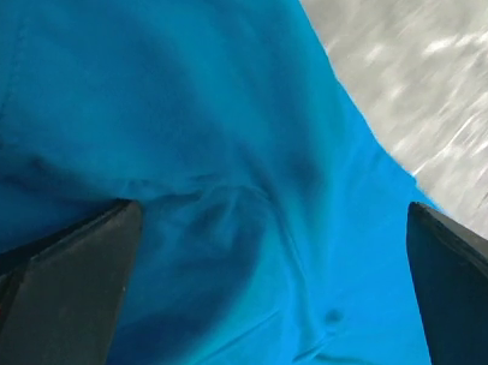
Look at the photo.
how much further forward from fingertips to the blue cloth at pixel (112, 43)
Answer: 0.021 meters forward.
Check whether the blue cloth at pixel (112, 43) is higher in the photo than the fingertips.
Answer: Yes.
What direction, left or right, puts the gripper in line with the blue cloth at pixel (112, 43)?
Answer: The blue cloth at pixel (112, 43)? left.
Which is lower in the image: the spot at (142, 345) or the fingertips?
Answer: In the image, the spot at (142, 345) appears lower than the fingertips.
